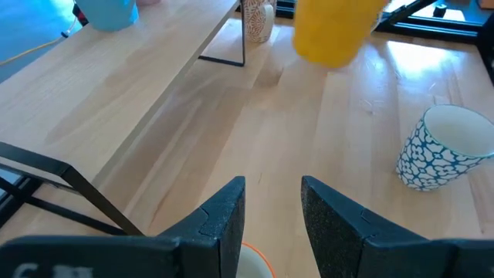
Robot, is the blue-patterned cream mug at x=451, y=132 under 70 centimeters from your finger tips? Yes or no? yes
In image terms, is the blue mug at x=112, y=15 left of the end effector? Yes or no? yes
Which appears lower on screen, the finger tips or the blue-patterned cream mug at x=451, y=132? the finger tips
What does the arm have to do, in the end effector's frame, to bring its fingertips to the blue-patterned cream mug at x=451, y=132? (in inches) right by 10.2 inches, down by 1.8 inches and forward by 8.6 inches
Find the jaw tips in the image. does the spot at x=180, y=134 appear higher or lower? higher
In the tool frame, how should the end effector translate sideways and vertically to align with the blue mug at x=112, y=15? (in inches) left by 8.1 inches and up by 4.1 inches
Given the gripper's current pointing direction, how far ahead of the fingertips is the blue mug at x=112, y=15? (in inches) 11.6 inches
